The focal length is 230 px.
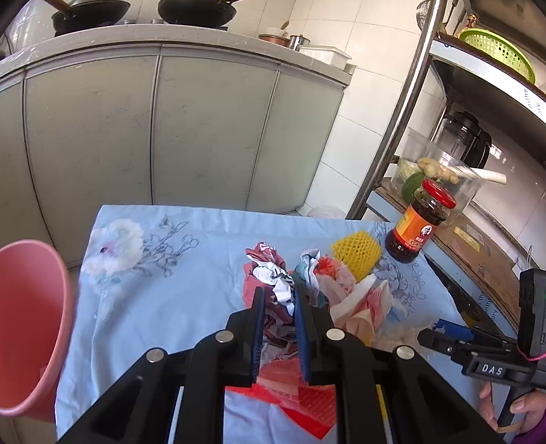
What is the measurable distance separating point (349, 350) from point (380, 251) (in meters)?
0.285

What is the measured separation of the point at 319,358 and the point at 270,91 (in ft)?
2.622

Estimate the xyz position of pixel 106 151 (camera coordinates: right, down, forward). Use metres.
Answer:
(-0.465, -0.203, 0.491)

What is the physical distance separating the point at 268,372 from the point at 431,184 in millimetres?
320

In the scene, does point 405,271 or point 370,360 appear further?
point 405,271

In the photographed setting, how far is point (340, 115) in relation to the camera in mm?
930

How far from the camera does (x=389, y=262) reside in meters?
0.328

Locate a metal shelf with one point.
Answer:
[504,80]

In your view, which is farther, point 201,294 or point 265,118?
point 265,118

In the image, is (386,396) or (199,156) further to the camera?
(199,156)

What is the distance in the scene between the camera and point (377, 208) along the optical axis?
480 millimetres

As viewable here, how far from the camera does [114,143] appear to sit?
49.4cm

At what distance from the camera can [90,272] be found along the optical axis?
17.7 centimetres

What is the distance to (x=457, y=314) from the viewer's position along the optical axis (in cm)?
25.1

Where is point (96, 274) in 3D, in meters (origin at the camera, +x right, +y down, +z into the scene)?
(-0.182, 0.050, 0.178)

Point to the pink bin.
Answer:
[23,318]

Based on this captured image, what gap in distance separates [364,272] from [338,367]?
0.786 feet

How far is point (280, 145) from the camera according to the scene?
87.9cm

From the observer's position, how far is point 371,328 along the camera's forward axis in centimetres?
17.6
